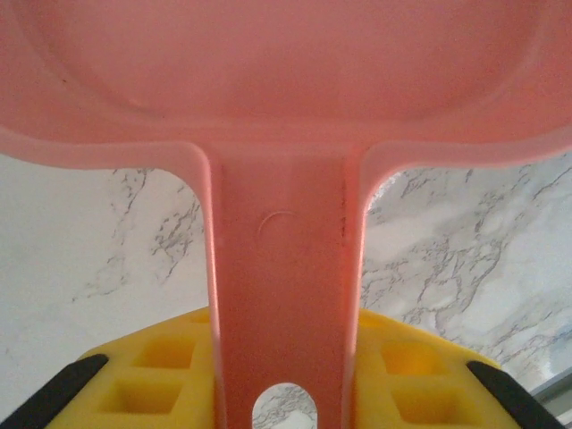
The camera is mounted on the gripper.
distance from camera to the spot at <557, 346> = 7.0 inches
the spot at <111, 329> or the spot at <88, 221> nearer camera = The spot at <88, 221>
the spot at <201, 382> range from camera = 2.4 inches
